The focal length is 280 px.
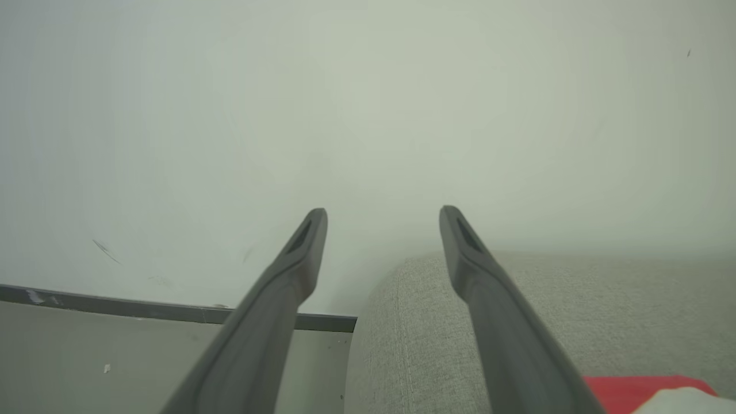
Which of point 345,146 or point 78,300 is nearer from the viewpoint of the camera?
point 345,146

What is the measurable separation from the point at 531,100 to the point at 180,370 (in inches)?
27.26

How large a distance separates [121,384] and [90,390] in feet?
0.154

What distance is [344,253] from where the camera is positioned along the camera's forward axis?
1.605ft

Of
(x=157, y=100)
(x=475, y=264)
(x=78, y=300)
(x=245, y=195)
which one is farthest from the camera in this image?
(x=78, y=300)

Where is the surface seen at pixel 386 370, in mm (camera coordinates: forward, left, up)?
(232, -14, -133)

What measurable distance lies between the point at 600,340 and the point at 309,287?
0.811 ft

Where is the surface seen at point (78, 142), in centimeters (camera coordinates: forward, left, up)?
(38.5, 40.9, 8.9)

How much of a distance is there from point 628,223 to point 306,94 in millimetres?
522

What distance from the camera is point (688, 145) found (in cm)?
37.5

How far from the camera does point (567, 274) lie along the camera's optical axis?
298mm

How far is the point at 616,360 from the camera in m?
0.201

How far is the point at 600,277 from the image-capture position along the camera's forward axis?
0.296m

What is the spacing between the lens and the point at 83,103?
358 millimetres

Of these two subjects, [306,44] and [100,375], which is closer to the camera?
[306,44]

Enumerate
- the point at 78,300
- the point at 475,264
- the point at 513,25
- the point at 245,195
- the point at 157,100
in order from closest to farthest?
the point at 475,264, the point at 513,25, the point at 157,100, the point at 245,195, the point at 78,300

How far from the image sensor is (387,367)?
0.232 meters

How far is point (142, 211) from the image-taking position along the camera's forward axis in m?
0.445

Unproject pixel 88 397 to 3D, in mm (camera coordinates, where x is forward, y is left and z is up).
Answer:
(435, 456, -310)

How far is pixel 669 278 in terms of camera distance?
306 mm

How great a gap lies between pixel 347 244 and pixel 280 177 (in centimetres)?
15.4

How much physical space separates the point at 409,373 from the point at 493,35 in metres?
0.347

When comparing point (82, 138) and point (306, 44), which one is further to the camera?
point (82, 138)
